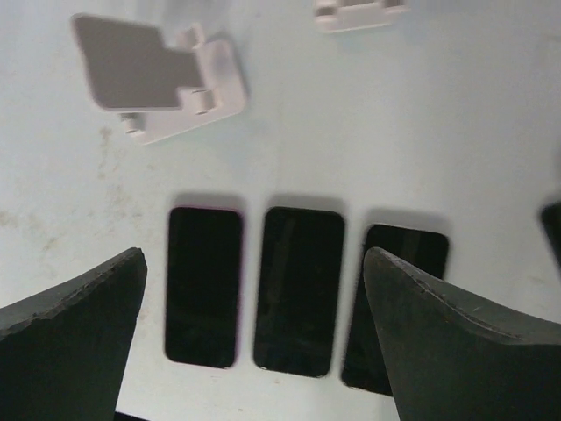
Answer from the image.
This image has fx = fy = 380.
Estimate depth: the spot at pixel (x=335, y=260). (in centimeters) 32.5 centimeters
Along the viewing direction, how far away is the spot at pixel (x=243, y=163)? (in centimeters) 33.6 centimeters
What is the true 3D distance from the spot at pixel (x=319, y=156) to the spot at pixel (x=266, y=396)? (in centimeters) 22.3 centimeters
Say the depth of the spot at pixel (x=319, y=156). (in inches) 13.0 inches
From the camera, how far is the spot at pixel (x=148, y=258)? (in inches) 13.7 inches
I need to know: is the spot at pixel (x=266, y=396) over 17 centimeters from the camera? Yes
